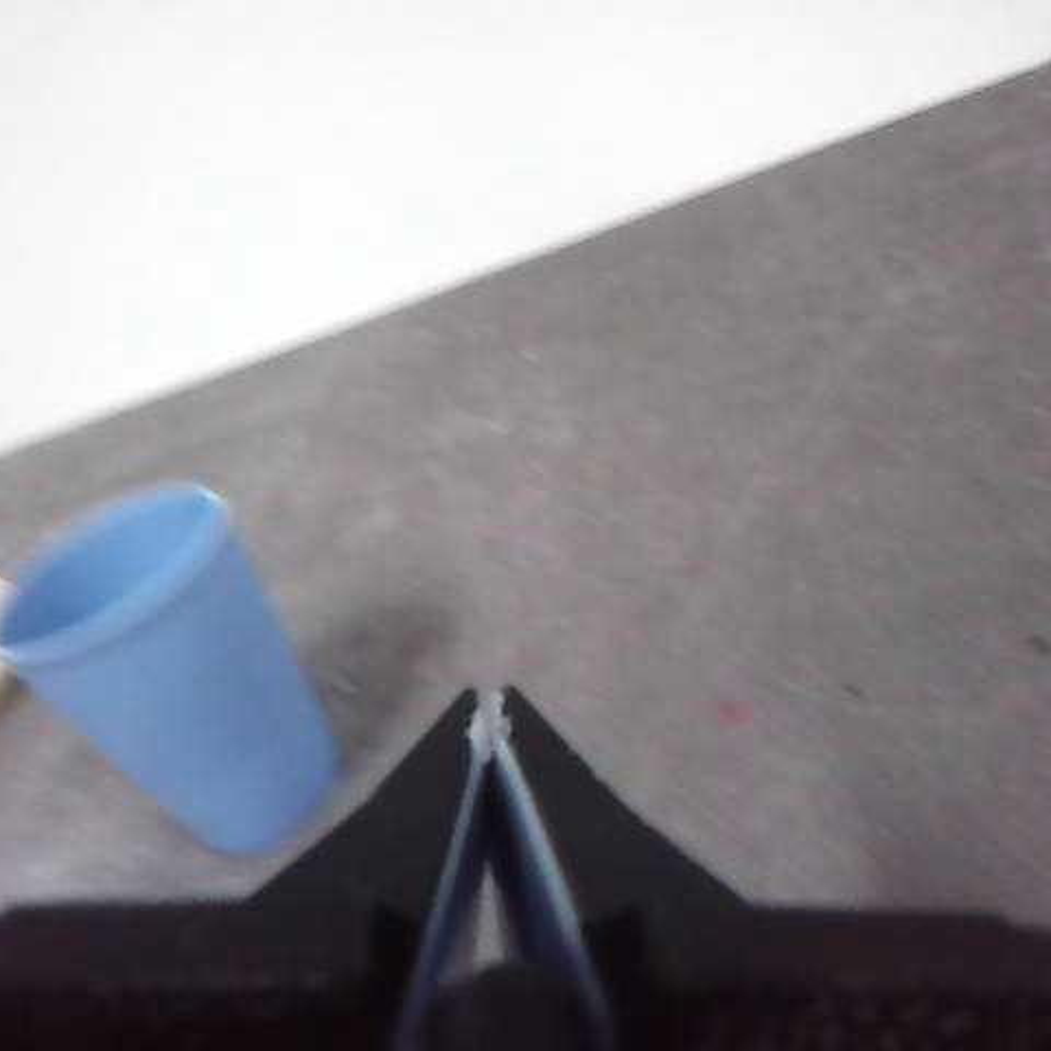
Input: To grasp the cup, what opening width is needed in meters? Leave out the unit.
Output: 0.069
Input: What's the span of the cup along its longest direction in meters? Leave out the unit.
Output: 0.127
